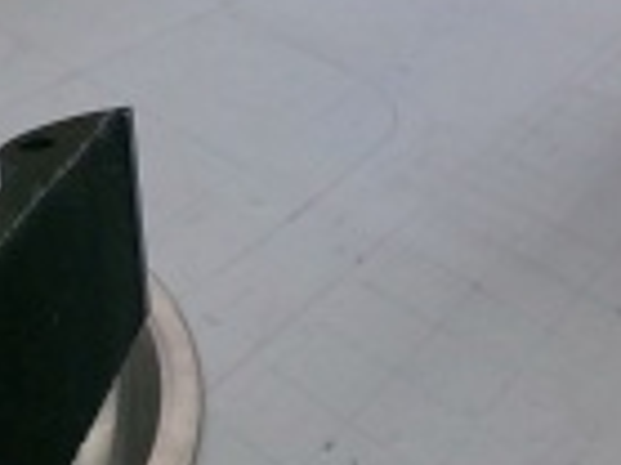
shallower of the surface at (x=524, y=462) and the surface at (x=556, y=11):
surface at (x=524, y=462)
the surface at (x=256, y=29) distance from viewpoint (centimetres):
36.5
camera-to-surface at (x=136, y=105) distance (centimetres):
32.1
camera distance difference the surface at (x=466, y=185) vs the surface at (x=386, y=315) (centimetres):
4.4
camera range to the surface at (x=417, y=11) (centimetres):
38.7
